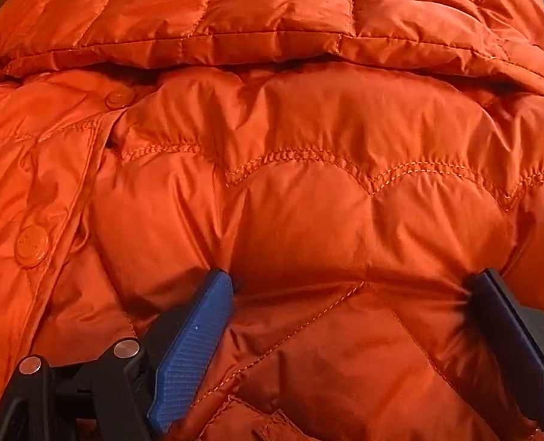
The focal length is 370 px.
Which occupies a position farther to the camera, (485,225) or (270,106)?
(270,106)

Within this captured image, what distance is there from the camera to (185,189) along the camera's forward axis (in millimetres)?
126

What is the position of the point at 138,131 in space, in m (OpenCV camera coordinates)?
(-0.055, -0.034, 0.142)

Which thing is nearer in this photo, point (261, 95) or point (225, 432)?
point (225, 432)

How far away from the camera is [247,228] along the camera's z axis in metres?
0.120

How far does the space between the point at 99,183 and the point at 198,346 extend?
0.245ft

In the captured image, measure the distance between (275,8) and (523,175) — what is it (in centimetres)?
12.0

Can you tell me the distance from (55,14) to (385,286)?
23.8 centimetres

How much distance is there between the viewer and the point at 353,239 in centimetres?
11.0

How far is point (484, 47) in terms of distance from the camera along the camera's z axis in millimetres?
121

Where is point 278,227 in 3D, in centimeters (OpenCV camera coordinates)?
(0.2, 0.2, 11.7)

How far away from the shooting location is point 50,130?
14.7 cm

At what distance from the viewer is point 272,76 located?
5.59 inches

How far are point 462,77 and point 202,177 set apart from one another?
0.109 metres

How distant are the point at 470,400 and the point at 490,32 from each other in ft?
0.483

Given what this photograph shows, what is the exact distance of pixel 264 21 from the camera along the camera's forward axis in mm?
138

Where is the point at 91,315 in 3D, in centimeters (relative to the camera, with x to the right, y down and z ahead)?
(-6.2, 3.2, 11.2)

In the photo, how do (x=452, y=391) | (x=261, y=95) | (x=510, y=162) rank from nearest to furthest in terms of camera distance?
(x=452, y=391) → (x=510, y=162) → (x=261, y=95)

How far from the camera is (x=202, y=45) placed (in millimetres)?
147

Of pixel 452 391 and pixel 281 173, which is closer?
pixel 452 391

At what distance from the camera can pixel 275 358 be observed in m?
0.100

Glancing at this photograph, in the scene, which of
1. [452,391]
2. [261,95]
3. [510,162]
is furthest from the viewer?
[261,95]

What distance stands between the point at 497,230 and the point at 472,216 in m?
0.010
